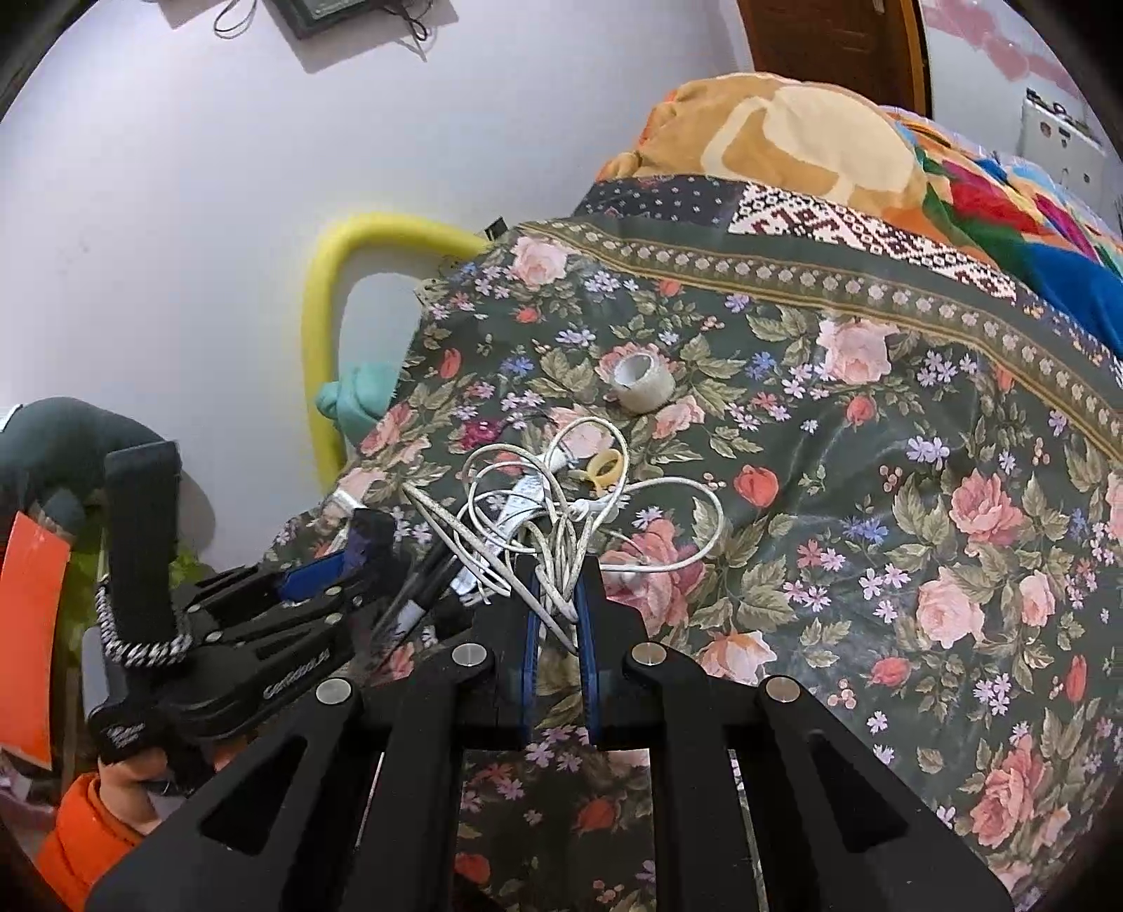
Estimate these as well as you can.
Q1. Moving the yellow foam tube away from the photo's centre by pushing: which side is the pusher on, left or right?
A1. Right

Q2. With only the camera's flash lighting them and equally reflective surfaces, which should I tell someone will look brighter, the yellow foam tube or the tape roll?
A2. The tape roll

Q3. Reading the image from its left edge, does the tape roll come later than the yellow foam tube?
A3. Yes

